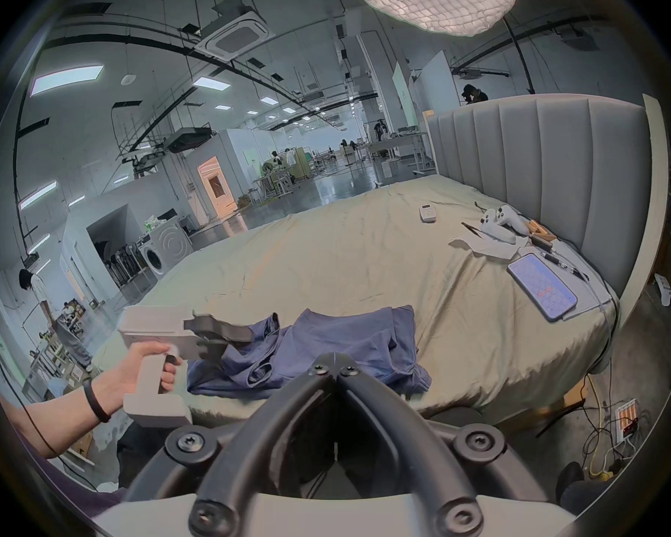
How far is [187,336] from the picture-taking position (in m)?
0.25

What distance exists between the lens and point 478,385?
8.07 inches

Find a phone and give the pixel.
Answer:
[542, 286]

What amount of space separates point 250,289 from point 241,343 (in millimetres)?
314

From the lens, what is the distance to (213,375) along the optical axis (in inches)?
12.33

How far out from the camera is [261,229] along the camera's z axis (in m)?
1.21

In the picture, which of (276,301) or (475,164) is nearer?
(276,301)

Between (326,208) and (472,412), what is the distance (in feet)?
3.50

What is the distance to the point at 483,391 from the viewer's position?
198 millimetres

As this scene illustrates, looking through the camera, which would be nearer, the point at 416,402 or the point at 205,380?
the point at 416,402

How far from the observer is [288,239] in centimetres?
87.2

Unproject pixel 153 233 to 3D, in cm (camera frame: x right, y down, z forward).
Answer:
(-244.8, -45.5, 210.1)

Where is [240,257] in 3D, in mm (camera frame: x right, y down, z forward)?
(-433, -48, 889)

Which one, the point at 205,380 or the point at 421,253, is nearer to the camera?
the point at 205,380

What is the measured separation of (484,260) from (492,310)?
0.14 meters

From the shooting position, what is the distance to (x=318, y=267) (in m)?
0.59

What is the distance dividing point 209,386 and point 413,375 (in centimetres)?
35.4

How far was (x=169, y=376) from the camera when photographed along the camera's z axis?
224 mm
